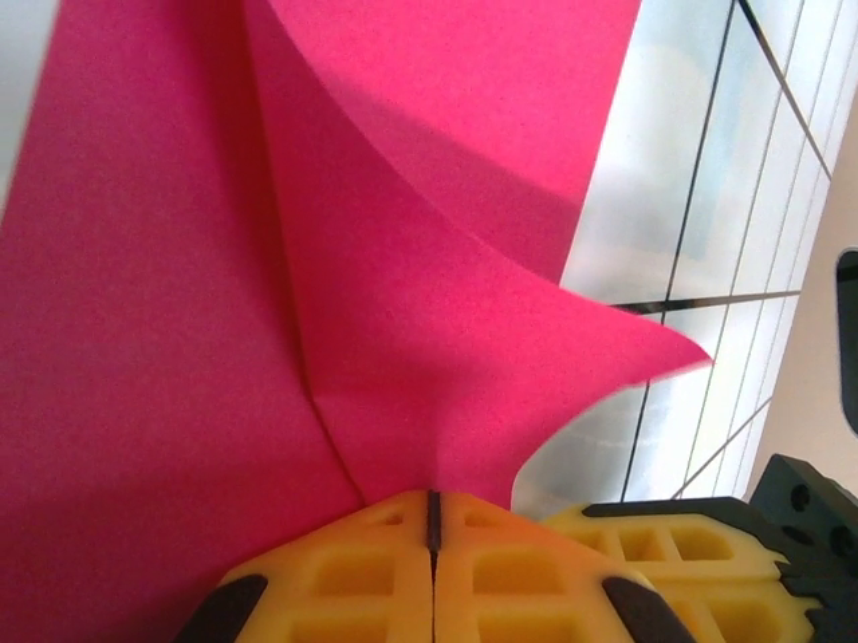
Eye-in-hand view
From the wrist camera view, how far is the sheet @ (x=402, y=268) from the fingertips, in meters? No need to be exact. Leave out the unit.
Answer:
0.05
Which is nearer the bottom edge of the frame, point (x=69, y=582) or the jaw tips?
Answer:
point (x=69, y=582)
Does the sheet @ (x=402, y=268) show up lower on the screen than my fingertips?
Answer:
no
